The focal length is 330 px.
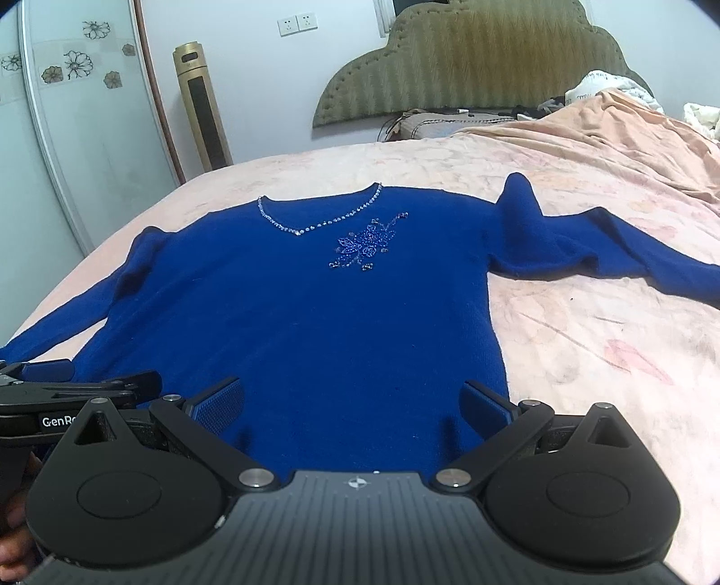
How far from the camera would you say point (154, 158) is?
4.258 ft

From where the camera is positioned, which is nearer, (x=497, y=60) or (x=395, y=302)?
(x=395, y=302)

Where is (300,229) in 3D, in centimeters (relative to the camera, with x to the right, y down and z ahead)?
(-6.8, -8.8, 40.1)

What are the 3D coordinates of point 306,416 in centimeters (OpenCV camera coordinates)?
(-2.9, 6.7, 18.7)

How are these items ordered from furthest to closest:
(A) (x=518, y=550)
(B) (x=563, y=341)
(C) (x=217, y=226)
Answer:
(C) (x=217, y=226), (B) (x=563, y=341), (A) (x=518, y=550)

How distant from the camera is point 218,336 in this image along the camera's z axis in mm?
258

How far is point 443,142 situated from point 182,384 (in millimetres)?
715

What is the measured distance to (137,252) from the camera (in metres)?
0.395

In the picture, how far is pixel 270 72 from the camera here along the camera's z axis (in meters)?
1.273

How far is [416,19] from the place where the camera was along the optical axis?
1100 mm

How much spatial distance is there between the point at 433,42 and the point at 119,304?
1.587m

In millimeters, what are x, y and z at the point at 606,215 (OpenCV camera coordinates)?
(278, -95, 288)

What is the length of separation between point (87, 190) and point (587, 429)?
136.8cm

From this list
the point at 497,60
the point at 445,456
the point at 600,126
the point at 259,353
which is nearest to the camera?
the point at 445,456

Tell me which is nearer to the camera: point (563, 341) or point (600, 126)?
point (563, 341)

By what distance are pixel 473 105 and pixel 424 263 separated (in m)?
1.488

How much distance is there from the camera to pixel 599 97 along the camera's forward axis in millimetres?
569

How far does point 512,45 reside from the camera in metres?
1.140

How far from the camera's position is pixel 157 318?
0.295m

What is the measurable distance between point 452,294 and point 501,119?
1.251 m

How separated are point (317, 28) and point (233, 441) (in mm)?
1664

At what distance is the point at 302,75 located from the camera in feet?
4.251

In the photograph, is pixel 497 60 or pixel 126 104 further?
pixel 497 60
